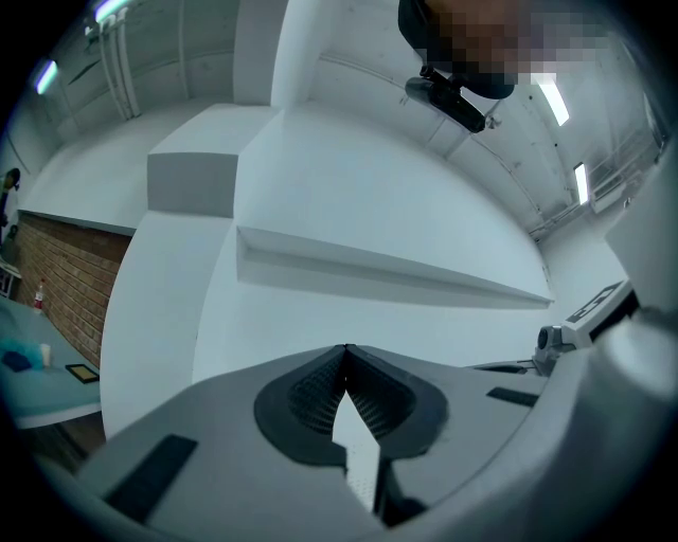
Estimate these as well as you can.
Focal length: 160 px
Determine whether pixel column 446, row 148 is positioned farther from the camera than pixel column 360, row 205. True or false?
true
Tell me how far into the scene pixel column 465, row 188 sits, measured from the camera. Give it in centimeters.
131.0 centimeters
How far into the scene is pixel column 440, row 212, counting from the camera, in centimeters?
88.6 centimeters
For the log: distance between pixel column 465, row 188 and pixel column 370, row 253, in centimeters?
157.3 centimeters
